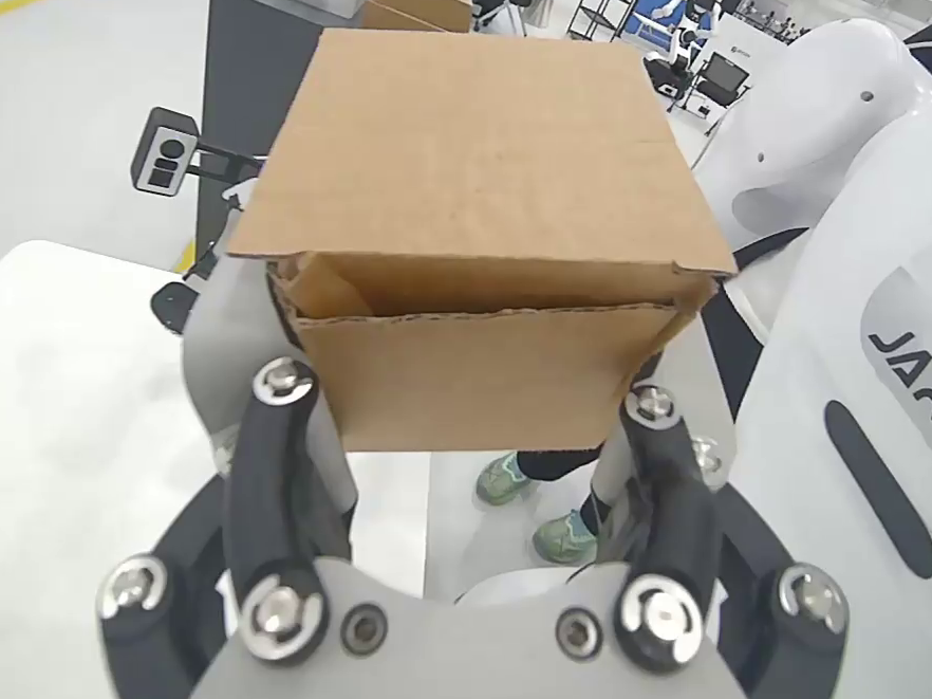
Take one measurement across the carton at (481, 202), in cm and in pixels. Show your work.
Actual size ≈ 10.5 cm
Endpoints: (481, 36), (481, 449)
Apparent size = 449 - 36 = 413 px
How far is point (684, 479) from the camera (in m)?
0.078
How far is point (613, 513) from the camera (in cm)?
8.9
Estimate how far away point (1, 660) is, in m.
0.370
